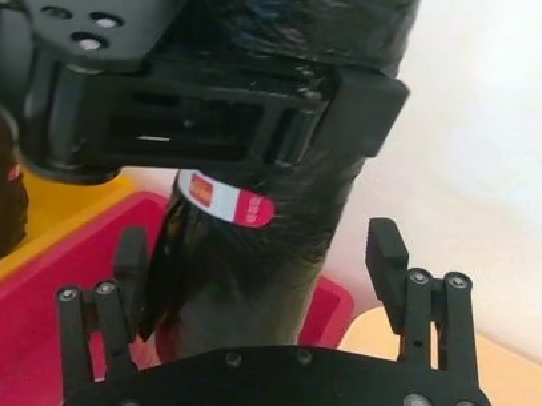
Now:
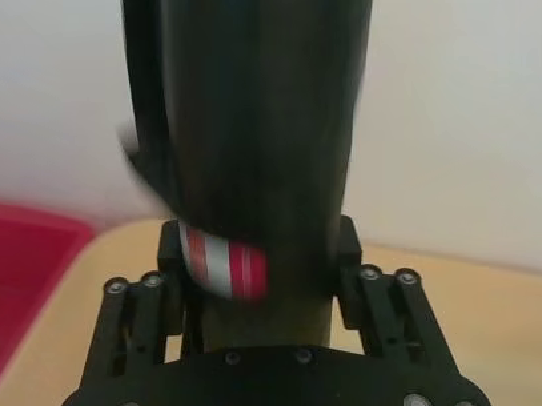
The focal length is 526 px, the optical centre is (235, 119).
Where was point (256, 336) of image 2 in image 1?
moved
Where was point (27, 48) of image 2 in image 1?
hidden
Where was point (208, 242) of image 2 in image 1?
moved
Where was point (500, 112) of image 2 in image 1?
out of view
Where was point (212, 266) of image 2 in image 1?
moved
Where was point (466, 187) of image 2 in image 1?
out of view
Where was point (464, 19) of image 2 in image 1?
out of view
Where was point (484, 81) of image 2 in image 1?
out of view
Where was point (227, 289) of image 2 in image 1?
moved
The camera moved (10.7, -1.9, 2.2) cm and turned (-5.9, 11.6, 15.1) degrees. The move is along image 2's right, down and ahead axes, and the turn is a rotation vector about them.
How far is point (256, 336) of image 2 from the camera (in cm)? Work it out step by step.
Same point in image 1: it moved, so can't triangulate
Estimated depth ≈ 14.7 cm
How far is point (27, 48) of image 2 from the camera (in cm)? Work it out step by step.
Same point in image 1: hidden, so can't triangulate
Estimated depth ≈ 34.6 cm
